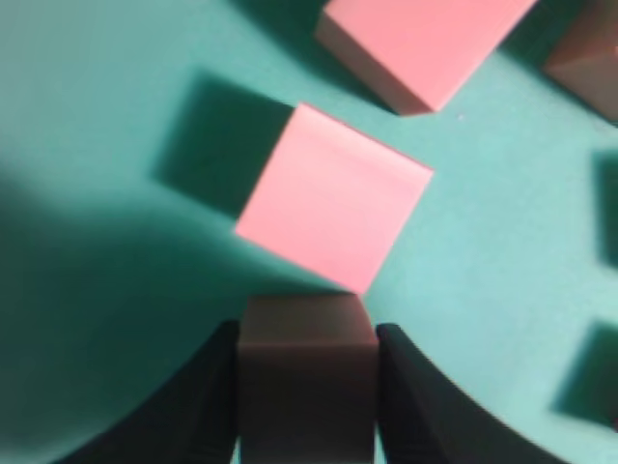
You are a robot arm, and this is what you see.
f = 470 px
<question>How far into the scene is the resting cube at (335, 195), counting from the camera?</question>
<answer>95 millimetres</answer>
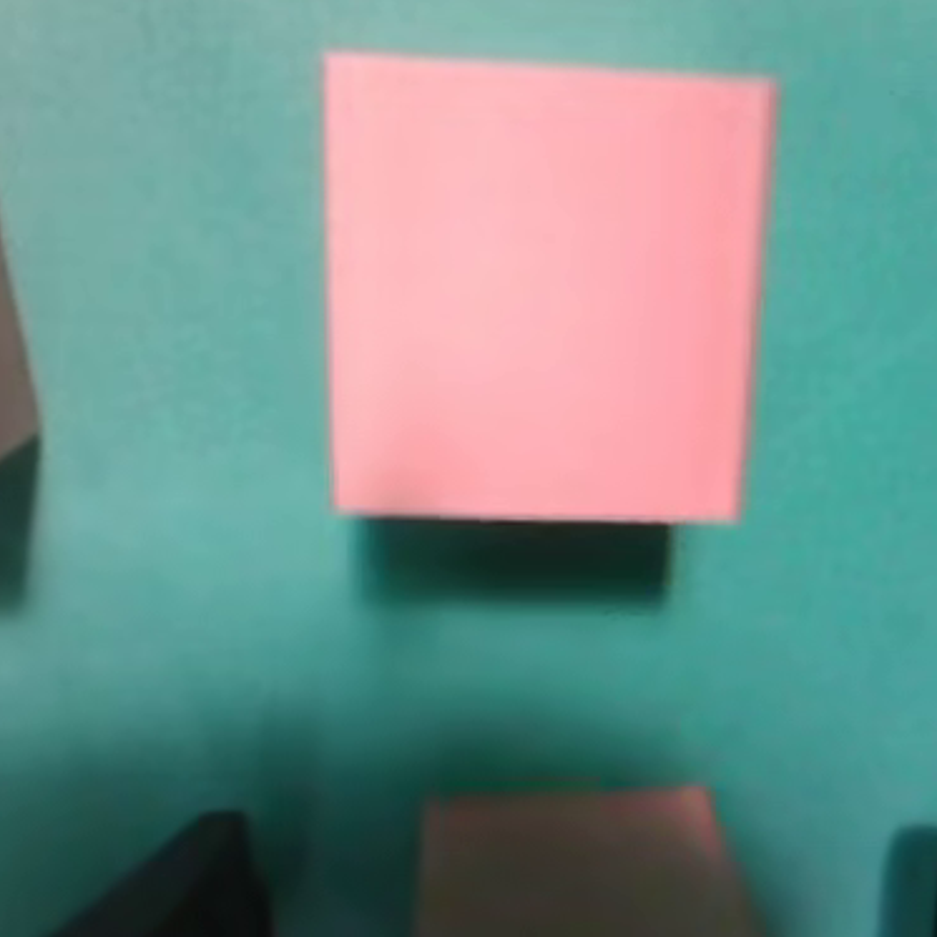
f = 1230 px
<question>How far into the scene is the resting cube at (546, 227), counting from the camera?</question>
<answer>84 millimetres</answer>
